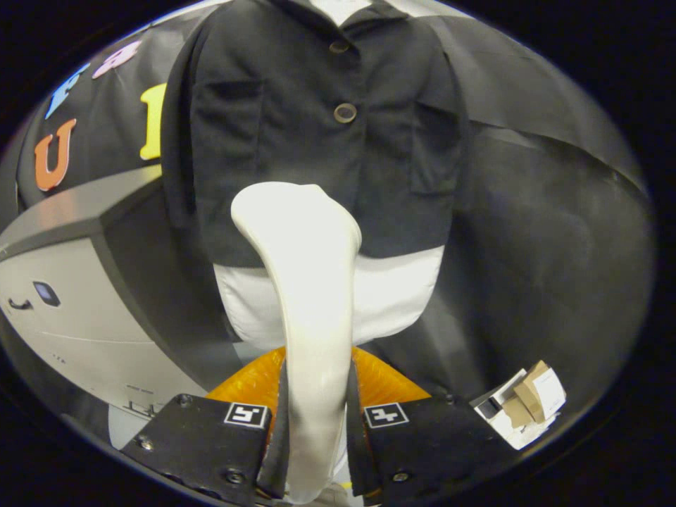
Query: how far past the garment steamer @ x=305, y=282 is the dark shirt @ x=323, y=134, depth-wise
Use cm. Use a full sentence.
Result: Along the optical axis, the dark shirt @ x=323, y=134 lies beyond the garment steamer @ x=305, y=282 by 8.4 centimeters.
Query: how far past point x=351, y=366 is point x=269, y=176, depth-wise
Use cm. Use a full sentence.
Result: Along the optical axis, point x=269, y=176 lies beyond point x=351, y=366 by 10.1 centimeters.
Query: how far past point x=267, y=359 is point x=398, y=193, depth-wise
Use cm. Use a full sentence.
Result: Along the optical axis, point x=398, y=193 lies beyond point x=267, y=359 by 14.5 centimeters.
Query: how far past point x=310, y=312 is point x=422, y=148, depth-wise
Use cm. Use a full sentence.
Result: Along the optical axis, point x=422, y=148 lies beyond point x=310, y=312 by 12.8 centimeters.
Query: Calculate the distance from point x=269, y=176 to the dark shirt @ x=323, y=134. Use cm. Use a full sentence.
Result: The vector from point x=269, y=176 to the dark shirt @ x=323, y=134 has a length of 7.5 centimeters.
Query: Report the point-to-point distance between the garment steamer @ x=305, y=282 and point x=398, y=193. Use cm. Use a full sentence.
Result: Measured point to point, the garment steamer @ x=305, y=282 and point x=398, y=193 are 19.3 centimeters apart.
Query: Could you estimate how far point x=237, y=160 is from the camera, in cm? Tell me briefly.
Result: Point x=237, y=160 sits 18.8 centimeters from the camera.
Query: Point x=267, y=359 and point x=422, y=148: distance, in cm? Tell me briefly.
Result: Going straight from point x=267, y=359 to point x=422, y=148 covers 29.5 centimeters.
